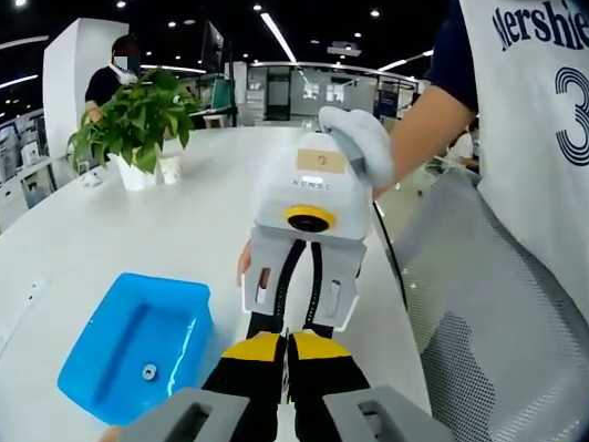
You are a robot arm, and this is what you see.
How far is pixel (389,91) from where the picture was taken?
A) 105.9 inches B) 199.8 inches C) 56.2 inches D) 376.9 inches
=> B)
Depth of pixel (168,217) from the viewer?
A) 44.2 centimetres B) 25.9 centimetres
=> A)
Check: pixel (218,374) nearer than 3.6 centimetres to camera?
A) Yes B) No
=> B)
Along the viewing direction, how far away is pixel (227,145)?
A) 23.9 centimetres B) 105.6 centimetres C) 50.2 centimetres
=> B)
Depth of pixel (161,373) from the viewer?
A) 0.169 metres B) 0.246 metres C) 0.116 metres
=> A)
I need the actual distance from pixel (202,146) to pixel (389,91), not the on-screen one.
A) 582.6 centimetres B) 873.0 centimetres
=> A)
